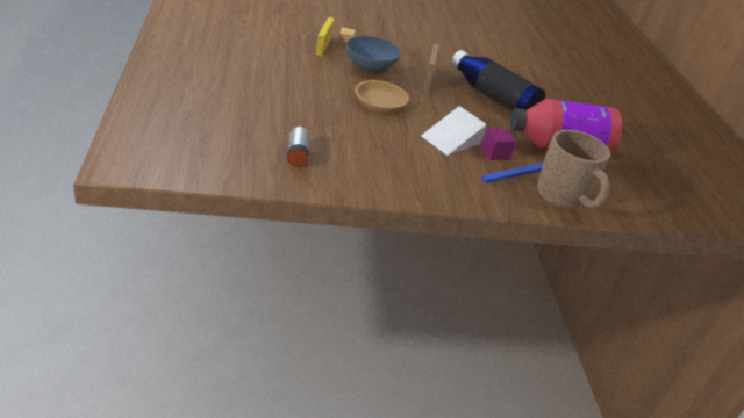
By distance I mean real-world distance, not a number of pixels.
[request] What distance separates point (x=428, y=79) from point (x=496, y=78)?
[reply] 10.2 centimeters
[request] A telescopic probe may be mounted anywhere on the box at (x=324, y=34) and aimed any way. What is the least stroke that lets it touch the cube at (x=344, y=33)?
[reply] 1.3 centimeters
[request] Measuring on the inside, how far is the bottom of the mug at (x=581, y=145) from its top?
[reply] 6.6 centimeters
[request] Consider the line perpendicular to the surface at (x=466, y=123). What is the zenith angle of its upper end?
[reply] 26°
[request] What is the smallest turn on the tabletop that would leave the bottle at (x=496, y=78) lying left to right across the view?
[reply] 48°
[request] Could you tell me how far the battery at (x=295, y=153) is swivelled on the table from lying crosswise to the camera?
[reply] 89°
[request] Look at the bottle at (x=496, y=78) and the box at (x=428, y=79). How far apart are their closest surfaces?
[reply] 2.4 centimeters
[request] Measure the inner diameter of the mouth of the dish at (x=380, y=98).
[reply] 7.0 centimeters
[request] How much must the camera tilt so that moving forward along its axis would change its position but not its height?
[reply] 37°
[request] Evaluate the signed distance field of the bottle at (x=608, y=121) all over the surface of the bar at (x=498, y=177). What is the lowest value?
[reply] 1.9 centimeters
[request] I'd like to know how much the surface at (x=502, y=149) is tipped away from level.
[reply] 90°
